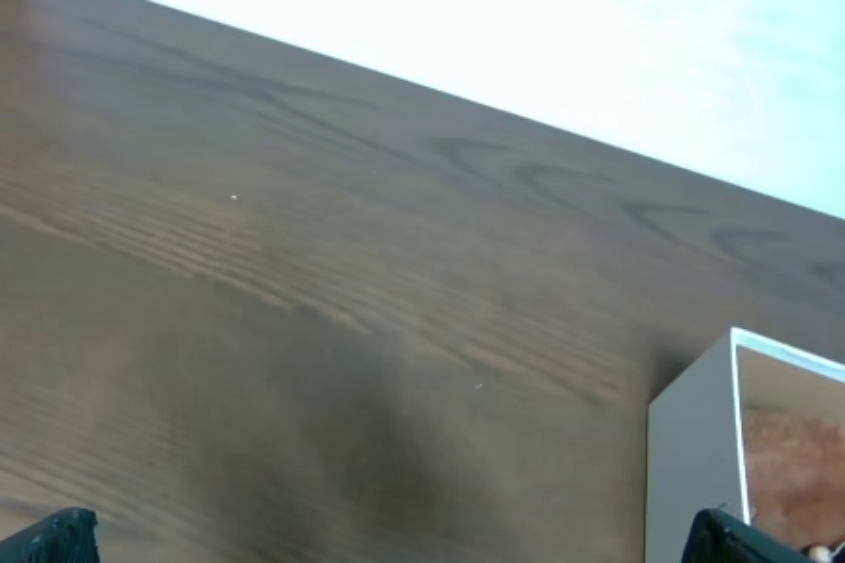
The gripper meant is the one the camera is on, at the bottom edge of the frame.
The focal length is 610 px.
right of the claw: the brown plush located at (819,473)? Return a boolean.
True
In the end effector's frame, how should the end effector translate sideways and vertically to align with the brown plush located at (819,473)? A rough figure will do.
Right 25 centimetres, down 16 centimetres.
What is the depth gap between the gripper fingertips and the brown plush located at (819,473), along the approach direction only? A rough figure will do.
21 centimetres.
